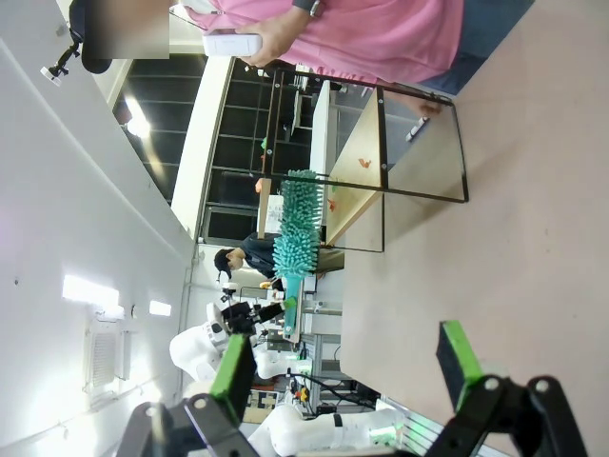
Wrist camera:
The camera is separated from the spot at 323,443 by 0.88 meters.
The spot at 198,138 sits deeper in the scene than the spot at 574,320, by 4.91 meters.
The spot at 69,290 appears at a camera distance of 2.16 meters.
